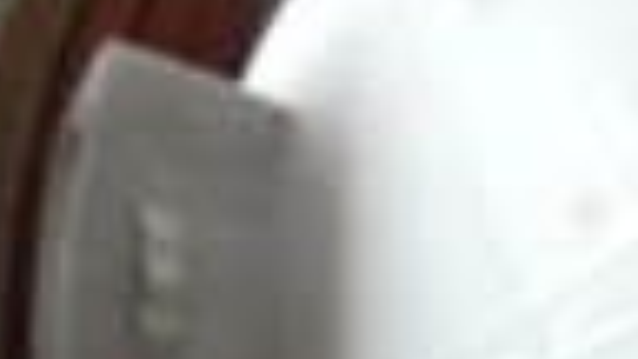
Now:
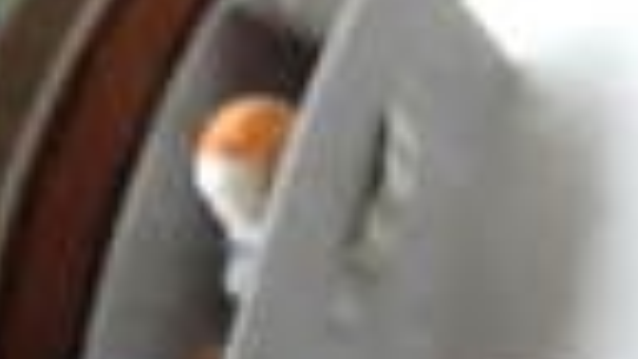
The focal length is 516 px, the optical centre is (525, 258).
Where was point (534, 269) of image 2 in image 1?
[310, 315]
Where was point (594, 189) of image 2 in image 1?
[343, 228]
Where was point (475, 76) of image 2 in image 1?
[241, 142]
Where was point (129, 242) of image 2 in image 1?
[40, 345]
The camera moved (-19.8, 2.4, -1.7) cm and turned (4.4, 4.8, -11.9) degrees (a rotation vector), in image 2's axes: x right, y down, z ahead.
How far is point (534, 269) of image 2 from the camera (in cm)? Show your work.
Match in image 1: (310, 315)
Lens distortion: too large to triangulate
Estimated depth ≈ 35.3 cm
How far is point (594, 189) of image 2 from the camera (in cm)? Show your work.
Match in image 1: (343, 228)
Lens distortion: too large to triangulate
Estimated depth ≈ 35.2 cm
